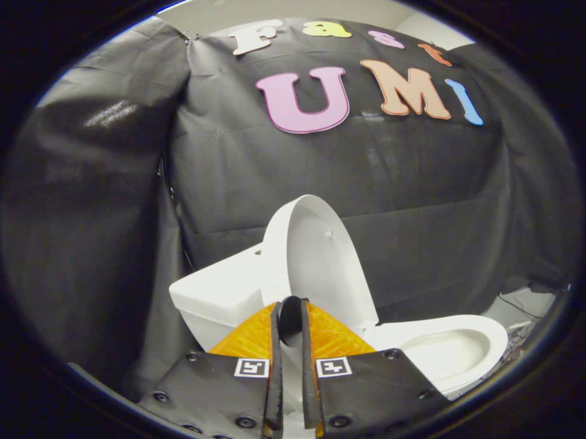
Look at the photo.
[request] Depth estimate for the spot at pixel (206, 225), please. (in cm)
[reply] 57.6 cm.
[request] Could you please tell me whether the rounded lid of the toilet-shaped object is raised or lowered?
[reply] It is raised.
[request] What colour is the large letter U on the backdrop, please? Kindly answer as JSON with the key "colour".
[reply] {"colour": "pink-purple"}
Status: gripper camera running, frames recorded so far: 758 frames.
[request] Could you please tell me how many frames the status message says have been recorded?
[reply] The status message says 758 frames have been recorded.
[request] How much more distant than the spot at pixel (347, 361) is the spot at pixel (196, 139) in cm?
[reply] 49.1 cm.
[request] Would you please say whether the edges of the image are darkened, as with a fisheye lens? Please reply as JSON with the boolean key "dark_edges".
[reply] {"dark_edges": true}
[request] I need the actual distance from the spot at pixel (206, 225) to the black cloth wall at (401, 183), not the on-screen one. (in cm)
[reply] 63.4 cm.
